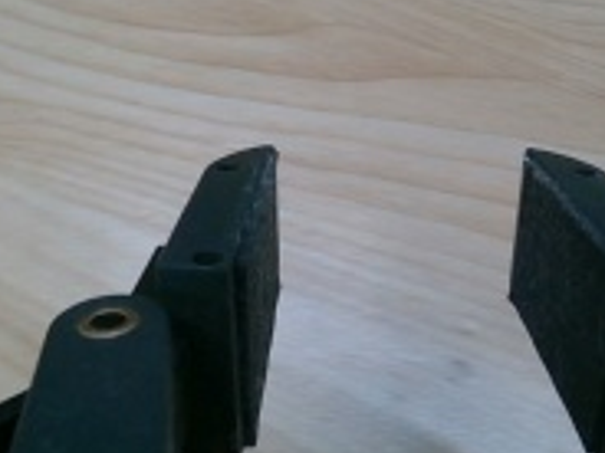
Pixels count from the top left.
- Which object, pixel (327, 11) or the wood grain seen at (392, 283), has more distance to the camera?
= pixel (327, 11)
- When you look at this picture and think about how far things are from the camera, which would you say is nearer, pixel (182, 201) or pixel (567, 306)?
= pixel (567, 306)
- Can you tell if pixel (360, 270) is closer to the camera than pixel (540, 182)? (Y/N)
= N.
- Depth of pixel (189, 320) from the viewer? Answer in inches. Digits only.
= 3.0
- In this picture, how far from the camera is pixel (484, 316)? Answer in inches. Digits only.
= 5.7
- What is the distance between the wood grain seen at (392, 283) and pixel (189, 320), measured point to point? Answer in inches. Digits only.
= 3.1
- What distance separates pixel (540, 182) from pixel (327, 11)? Answer in inches. Digits only.
= 5.1
- Give an estimate of the distance between pixel (182, 201) and pixel (484, 316). Answer in inches. Digits only.
= 2.8
